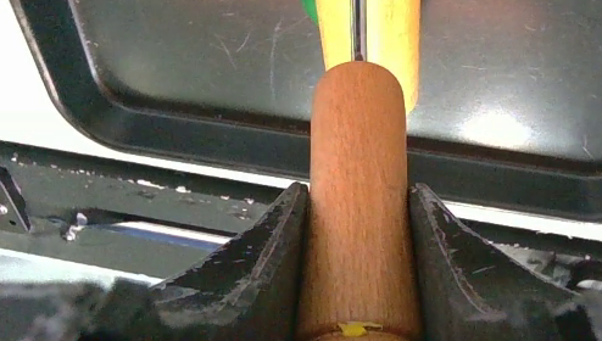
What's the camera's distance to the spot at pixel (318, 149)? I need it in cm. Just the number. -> 14.2
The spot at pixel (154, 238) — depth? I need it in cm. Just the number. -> 42.5
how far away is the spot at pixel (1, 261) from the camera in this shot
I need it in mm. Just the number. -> 505
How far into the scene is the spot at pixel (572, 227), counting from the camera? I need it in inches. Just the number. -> 12.6
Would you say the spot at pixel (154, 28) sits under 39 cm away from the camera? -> Yes
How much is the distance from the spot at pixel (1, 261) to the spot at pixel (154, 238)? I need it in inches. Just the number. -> 6.9
